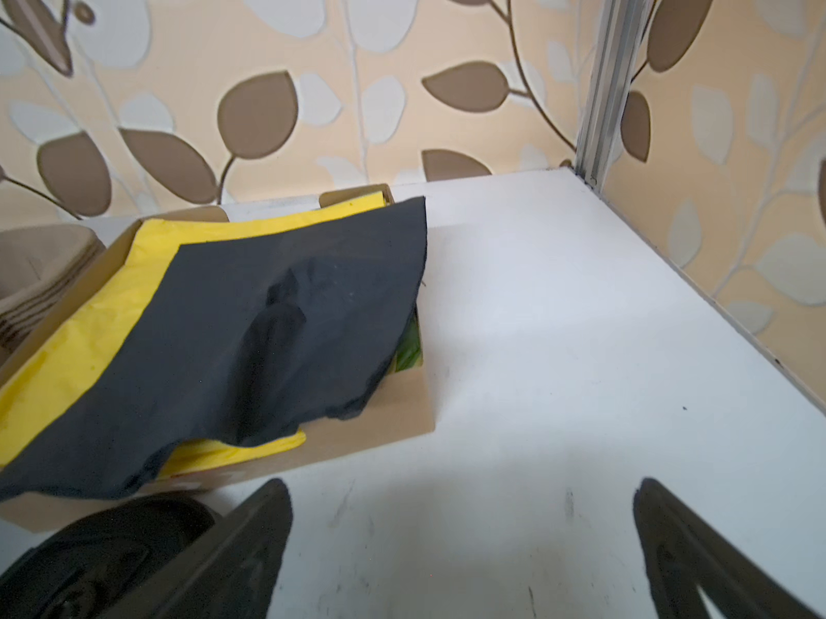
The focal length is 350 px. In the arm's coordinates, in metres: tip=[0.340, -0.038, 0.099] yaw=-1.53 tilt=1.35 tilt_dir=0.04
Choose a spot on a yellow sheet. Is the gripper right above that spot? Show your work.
Yellow sheet: pixel (73, 357)
Going straight down, the gripper lands at: (460, 593)
Error right in the image ≈ -0.212 m
Error up in the image ≈ 0.091 m
Image right, in the arm's axes = (cos(yaw), sin(yaw)) = (cos(-1.53), sin(-1.53)) = (0.041, -0.999)
Image up, in the arm's axes = (-sin(yaw), cos(yaw)) = (0.999, 0.041)
Move = error right · image right + error up · image up = -0.212 · (0.041, -0.999) + 0.091 · (0.999, 0.041) = (0.082, 0.216) m
New position = tip + move = (0.340, -0.038) + (0.082, 0.216) = (0.422, 0.178) m
Distance to move = √(0.082² + 0.216²) = 0.231 m
Lined up (within 0.02 m)? 0.231 ≥ 0.02, so no
